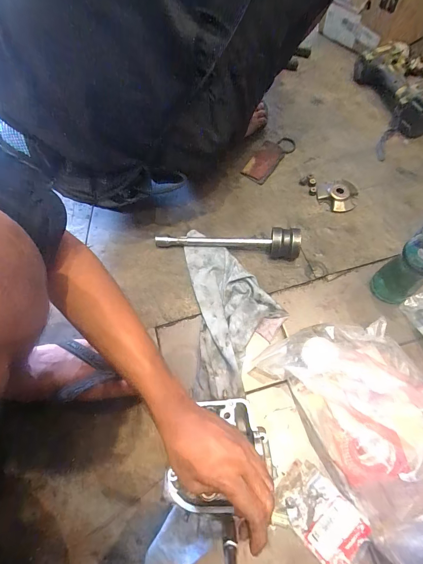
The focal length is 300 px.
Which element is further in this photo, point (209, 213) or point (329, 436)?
point (209, 213)

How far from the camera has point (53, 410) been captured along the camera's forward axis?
0.46 m

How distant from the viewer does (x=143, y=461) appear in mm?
422

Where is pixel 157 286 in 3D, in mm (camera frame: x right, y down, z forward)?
(-97, 9, 531)

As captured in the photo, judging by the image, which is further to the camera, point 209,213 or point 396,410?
point 209,213

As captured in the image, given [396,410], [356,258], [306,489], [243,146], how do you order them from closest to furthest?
[396,410] → [306,489] → [356,258] → [243,146]

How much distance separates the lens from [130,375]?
0.31 m

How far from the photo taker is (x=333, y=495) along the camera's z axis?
390 millimetres

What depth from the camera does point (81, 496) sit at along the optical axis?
411 mm

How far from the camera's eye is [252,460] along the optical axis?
283 millimetres

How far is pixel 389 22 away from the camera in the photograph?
2.227 feet

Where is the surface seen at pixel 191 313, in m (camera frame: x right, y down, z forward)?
(-0.034, 0.054, 0.517)

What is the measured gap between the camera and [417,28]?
72.3 cm

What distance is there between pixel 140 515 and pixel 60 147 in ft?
1.79

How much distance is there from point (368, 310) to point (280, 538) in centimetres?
34.8

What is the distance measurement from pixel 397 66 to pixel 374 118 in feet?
0.43

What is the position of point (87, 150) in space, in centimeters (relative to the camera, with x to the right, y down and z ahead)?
(-19.6, -20.9, 47.2)

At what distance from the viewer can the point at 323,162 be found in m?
0.63

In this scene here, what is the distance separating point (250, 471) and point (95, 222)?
51.6 cm

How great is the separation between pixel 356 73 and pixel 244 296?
0.61 m

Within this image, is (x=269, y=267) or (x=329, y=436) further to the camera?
(x=269, y=267)

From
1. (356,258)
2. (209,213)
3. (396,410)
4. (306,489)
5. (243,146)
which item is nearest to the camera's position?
(396,410)

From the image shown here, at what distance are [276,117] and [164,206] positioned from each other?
344 mm
